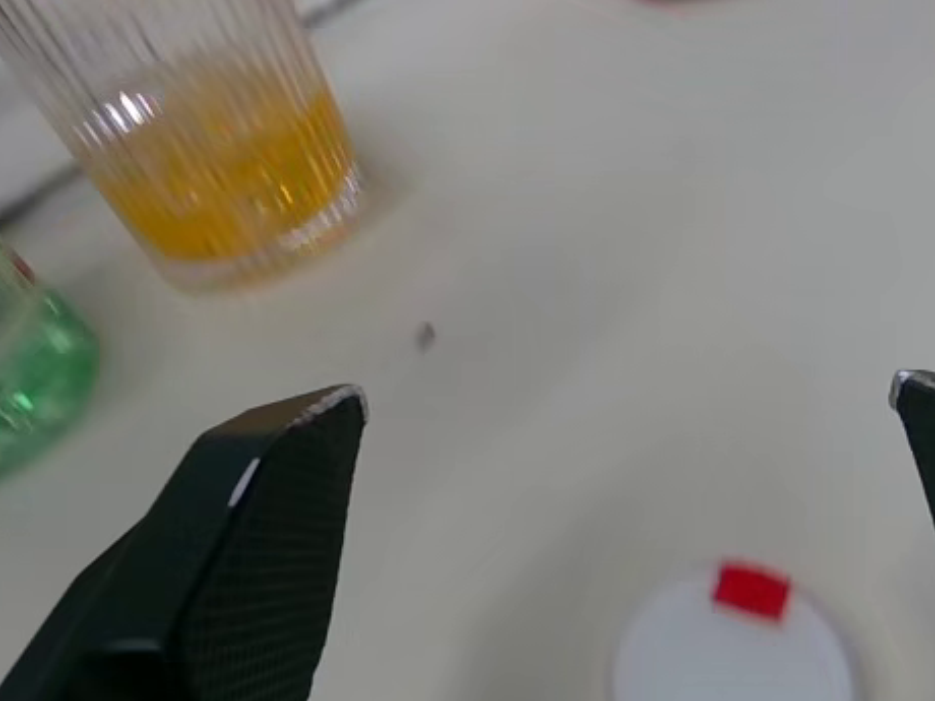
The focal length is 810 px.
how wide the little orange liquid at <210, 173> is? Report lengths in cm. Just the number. 6.4
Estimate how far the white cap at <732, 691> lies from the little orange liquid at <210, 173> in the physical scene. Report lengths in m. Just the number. 0.168
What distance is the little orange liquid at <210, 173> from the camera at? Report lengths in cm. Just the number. 20.0
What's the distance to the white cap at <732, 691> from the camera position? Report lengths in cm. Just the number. 11.7
